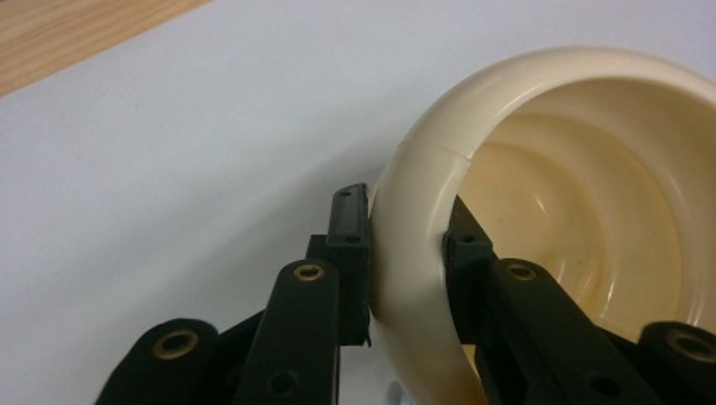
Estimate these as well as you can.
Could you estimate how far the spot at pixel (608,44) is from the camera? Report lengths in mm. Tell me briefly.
Depth: 225 mm.
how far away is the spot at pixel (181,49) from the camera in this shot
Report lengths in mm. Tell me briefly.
Close to 211 mm.
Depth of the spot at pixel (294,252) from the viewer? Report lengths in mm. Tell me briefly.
Roughly 175 mm.
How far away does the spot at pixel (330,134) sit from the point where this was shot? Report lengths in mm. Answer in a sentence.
I'd say 197 mm.
